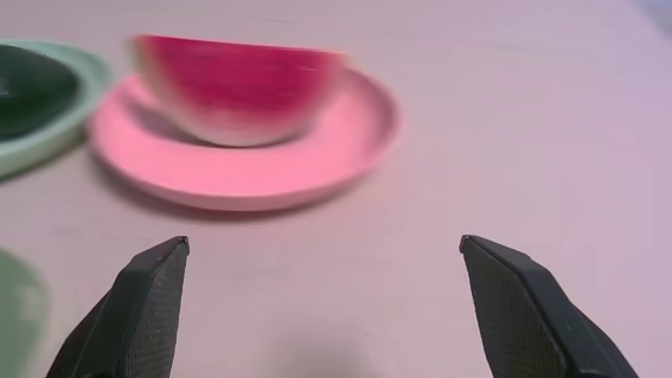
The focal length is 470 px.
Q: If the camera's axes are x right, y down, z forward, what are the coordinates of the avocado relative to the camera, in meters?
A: (-0.166, -0.080, 0.272)
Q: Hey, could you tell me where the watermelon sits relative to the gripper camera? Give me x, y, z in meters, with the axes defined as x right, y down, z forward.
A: (-0.033, -0.078, 0.280)
